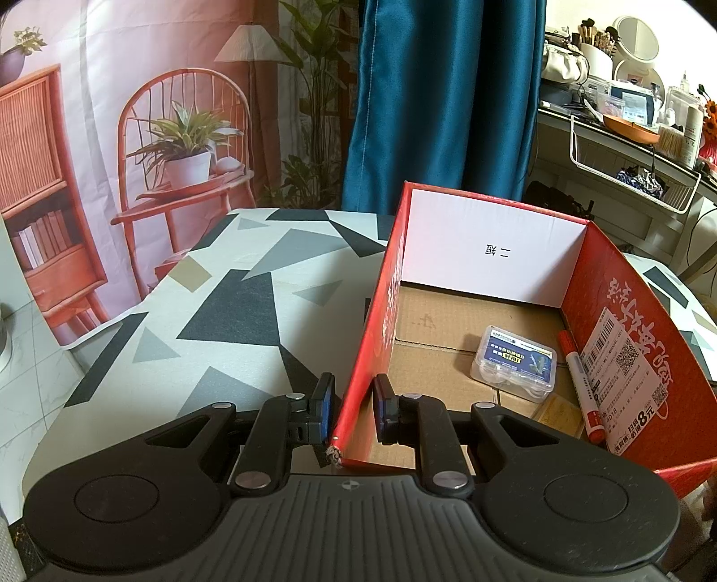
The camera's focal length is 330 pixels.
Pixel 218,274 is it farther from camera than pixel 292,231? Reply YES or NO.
NO

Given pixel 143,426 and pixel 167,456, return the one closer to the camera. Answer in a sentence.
Looking at pixel 143,426 and pixel 167,456, what sits nearer the lens is pixel 167,456.

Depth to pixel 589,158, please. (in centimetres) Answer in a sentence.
Looking through the camera, pixel 589,158 is about 61.6 cm away.

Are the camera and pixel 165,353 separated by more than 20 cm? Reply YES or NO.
YES

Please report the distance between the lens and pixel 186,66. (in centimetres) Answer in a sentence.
Pixel 186,66 sits 62.7 cm from the camera.

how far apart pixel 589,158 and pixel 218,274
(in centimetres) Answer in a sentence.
The distance of pixel 589,158 from pixel 218,274 is about 84.9 cm.

